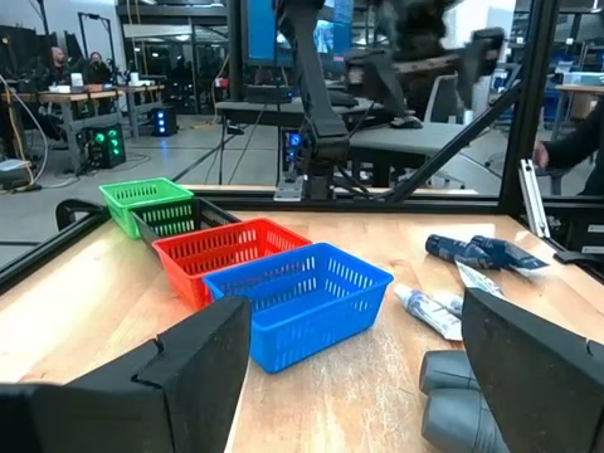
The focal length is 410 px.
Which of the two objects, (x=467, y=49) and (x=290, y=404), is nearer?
(x=290, y=404)

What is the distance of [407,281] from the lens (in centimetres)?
49.5

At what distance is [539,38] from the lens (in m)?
0.633

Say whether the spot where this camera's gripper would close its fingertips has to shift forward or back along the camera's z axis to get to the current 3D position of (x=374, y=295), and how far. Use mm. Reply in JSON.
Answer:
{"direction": "forward", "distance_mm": 259}

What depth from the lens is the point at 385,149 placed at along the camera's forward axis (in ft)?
3.683

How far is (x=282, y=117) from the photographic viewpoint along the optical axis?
1238 millimetres

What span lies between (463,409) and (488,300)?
19.4cm

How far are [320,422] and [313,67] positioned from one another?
58.3 centimetres

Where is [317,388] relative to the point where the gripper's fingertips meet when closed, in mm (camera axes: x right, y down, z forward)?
(-1, 110, 216)

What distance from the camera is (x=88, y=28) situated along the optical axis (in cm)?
383.1

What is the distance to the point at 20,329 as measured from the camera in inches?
15.79

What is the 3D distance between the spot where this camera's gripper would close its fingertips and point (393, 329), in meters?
0.313

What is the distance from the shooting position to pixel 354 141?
117.5 centimetres

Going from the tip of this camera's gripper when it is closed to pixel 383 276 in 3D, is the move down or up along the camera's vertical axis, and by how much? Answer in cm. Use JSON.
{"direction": "down", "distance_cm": 2.7}

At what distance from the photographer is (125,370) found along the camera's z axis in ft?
0.209

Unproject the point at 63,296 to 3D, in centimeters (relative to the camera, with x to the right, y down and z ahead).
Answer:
(-26.6, 7.8, 46.0)

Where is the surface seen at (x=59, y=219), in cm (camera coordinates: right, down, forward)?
(-39.9, -1.1, 68.3)

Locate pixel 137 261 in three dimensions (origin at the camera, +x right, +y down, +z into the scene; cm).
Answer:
(-21.6, 4.6, 54.5)

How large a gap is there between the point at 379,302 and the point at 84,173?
4162 millimetres

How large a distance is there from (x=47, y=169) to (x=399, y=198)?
4.231 meters

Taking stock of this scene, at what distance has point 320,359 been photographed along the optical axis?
0.358 meters

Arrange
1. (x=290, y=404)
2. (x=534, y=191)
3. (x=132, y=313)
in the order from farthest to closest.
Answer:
(x=534, y=191), (x=132, y=313), (x=290, y=404)

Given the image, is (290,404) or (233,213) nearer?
(290,404)

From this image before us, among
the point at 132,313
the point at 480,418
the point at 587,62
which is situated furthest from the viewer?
the point at 587,62

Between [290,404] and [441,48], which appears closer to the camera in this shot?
[290,404]

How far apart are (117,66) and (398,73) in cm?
427.5

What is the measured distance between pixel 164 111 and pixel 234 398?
4702mm
